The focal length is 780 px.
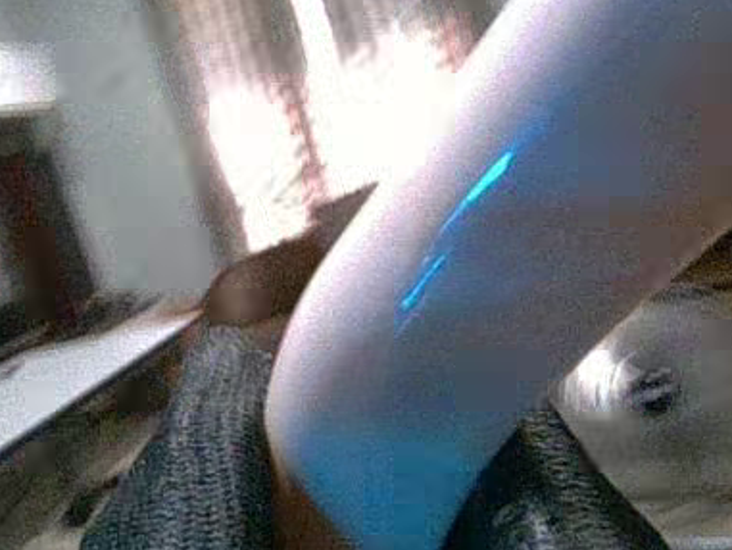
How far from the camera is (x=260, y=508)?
0.065 m

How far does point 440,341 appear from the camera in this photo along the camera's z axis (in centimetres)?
6.4

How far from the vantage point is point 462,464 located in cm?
6.7

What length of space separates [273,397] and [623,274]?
0.033 meters

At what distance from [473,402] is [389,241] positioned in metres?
0.015

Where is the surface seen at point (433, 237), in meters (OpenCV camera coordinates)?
(0.005, -0.003, 0.064)

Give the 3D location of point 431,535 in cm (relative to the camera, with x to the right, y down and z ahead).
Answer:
(0.6, 2.3, 6.9)

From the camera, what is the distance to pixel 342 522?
69mm

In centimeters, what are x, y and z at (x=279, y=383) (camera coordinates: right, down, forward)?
(-0.8, 1.1, 7.5)

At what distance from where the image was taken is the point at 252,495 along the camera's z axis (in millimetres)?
66

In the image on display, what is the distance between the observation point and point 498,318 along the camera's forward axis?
0.064 meters

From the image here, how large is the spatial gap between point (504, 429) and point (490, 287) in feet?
0.041

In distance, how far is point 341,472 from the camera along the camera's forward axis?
0.068 m

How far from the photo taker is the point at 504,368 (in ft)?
0.213

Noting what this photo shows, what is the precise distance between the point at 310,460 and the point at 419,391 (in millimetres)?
12

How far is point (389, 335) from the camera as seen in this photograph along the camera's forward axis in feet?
0.213
